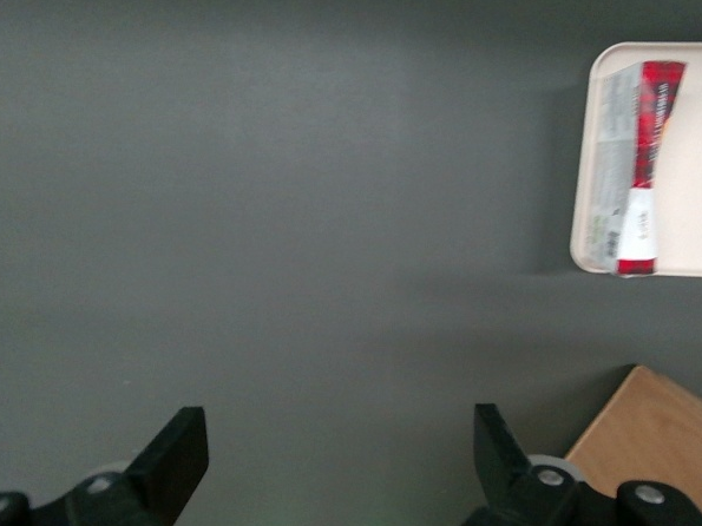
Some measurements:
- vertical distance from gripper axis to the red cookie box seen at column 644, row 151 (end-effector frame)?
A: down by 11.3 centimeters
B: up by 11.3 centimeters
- B
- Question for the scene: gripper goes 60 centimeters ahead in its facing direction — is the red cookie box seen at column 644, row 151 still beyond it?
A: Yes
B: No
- B
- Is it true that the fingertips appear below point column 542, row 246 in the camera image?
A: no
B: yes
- B
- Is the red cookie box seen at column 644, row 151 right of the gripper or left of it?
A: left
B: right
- B
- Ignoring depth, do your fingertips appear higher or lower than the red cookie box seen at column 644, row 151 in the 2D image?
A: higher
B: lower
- B
